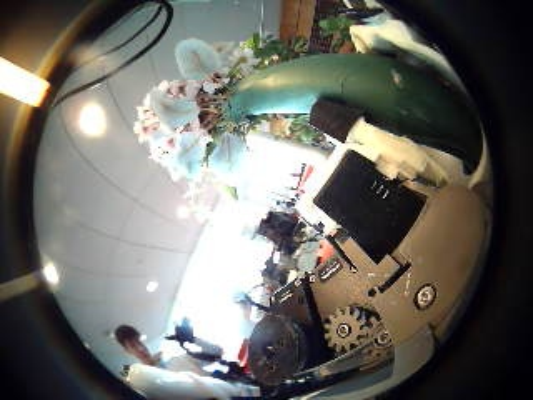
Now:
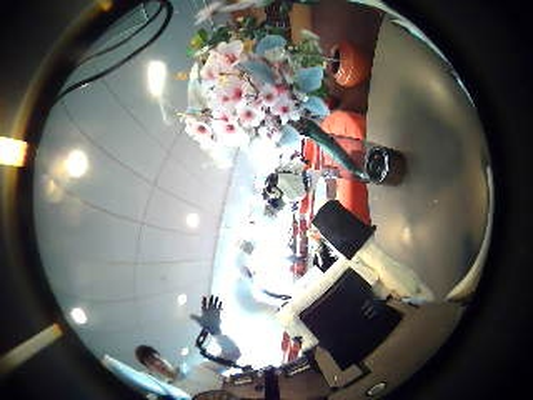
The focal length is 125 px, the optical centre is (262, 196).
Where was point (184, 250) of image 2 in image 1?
[166, 238]
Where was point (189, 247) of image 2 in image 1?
[172, 236]
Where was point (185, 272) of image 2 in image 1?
[162, 260]
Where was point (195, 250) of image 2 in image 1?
[177, 241]
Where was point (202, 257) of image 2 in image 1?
[181, 249]
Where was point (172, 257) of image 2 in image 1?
[153, 242]
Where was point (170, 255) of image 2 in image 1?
[152, 240]
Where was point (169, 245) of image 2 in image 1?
[154, 230]
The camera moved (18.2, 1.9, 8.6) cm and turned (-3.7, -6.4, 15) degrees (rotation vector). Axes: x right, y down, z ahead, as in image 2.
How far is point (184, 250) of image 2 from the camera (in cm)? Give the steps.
In image 1: (166, 238)
Lens distortion: too large to triangulate
Estimated depth ≈ 190.1 cm
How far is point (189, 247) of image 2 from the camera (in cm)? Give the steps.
In image 1: (172, 236)
Lens distortion: too large to triangulate
Estimated depth ≈ 201.9 cm
